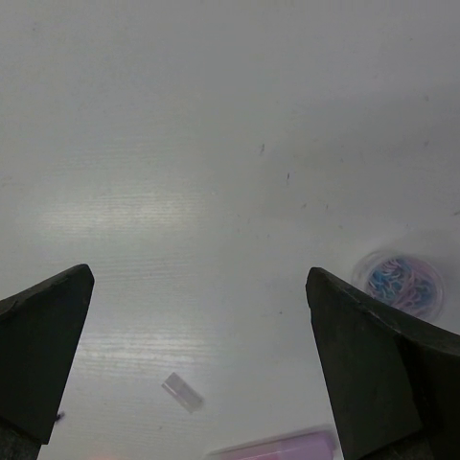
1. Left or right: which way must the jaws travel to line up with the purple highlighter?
Hmm, right.
